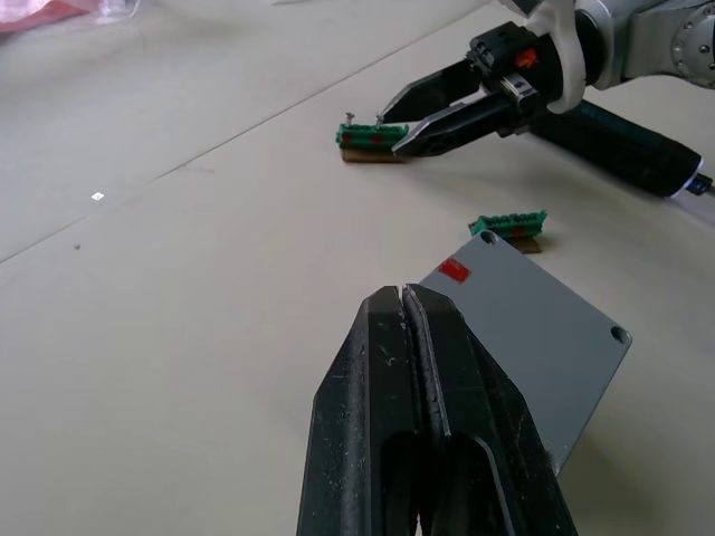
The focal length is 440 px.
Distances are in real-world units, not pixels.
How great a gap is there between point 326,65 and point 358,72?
2.7 centimetres

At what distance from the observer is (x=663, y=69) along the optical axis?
0.26m

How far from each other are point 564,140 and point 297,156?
0.22 meters

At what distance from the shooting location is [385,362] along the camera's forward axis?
6.6cm

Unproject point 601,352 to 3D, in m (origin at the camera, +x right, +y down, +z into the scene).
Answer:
(0.088, 0.031, 0.158)

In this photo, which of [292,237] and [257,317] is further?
[292,237]

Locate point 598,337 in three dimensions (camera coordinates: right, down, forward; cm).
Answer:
(9.0, 2.7, 16.2)

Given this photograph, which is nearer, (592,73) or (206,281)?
(206,281)

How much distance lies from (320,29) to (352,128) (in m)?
0.17

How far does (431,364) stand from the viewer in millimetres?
66

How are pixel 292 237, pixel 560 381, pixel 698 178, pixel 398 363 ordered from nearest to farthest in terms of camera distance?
1. pixel 398 363
2. pixel 560 381
3. pixel 292 237
4. pixel 698 178

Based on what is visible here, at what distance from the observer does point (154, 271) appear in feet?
0.67

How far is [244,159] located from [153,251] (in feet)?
0.28

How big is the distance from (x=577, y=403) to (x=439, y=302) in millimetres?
92

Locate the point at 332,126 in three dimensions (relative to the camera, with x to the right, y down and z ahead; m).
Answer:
(-0.018, -0.096, 0.304)

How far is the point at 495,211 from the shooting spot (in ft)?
0.93

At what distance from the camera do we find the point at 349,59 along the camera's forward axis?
0.38 metres

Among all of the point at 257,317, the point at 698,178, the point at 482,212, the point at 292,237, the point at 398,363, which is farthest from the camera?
the point at 698,178

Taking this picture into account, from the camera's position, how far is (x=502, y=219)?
0.26 m

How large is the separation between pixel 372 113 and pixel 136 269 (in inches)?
7.99

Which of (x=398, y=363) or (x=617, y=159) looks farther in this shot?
(x=617, y=159)

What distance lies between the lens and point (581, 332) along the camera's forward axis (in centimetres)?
16.2

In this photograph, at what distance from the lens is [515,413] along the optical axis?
0.06m
